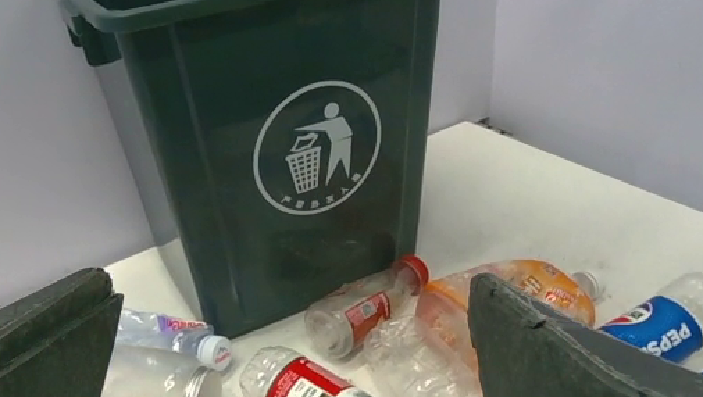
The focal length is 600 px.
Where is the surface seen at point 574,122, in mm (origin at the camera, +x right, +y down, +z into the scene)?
(338, -115, 944)

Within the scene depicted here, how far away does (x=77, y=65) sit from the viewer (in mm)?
632

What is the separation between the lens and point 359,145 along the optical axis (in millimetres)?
564

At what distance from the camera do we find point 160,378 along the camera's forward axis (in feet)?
1.601

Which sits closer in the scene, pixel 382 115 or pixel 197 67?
pixel 197 67

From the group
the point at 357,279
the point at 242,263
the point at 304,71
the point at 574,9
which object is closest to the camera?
the point at 304,71

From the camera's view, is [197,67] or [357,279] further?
[357,279]

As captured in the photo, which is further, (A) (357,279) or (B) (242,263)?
(A) (357,279)

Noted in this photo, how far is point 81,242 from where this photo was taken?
70.8 centimetres

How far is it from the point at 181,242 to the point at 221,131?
0.381 feet

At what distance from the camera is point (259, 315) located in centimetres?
60.9

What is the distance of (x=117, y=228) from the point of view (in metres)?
0.730

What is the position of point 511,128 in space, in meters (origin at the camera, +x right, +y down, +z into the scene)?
(0.272, -0.119, 1.050)

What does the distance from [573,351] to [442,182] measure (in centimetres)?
77.4

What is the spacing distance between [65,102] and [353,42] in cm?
34.1

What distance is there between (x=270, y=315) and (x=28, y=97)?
34.4 centimetres

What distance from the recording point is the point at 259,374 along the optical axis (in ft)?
1.631

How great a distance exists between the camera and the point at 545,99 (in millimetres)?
973

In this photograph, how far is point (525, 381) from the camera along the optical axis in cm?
11.0

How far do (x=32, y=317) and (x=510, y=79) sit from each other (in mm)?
989

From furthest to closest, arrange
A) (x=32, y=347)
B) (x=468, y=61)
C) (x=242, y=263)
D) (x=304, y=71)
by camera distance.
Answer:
(x=468, y=61), (x=242, y=263), (x=304, y=71), (x=32, y=347)

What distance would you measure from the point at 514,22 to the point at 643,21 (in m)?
0.209

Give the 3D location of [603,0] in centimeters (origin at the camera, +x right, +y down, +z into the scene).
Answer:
(33.9, -26.7, 84.1)
